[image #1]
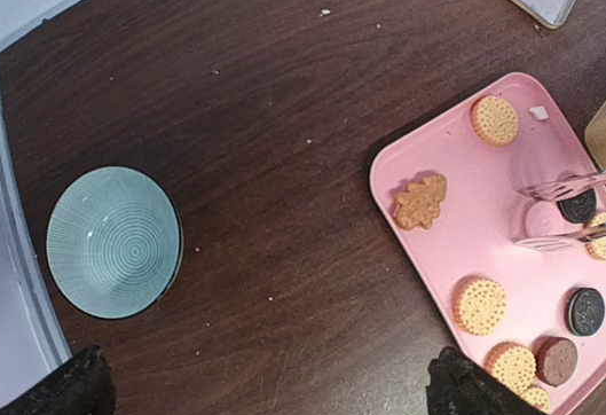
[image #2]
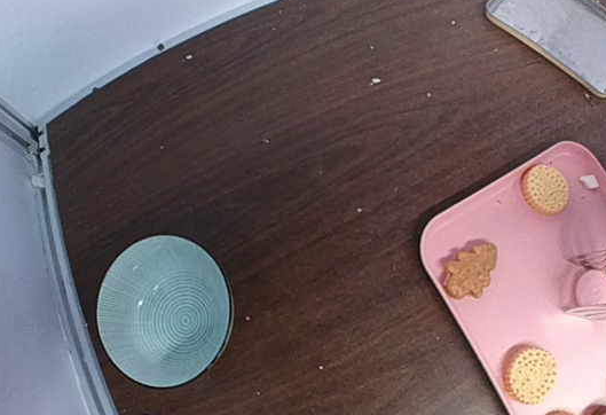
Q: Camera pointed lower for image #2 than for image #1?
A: no
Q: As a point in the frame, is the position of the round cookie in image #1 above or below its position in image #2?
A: above
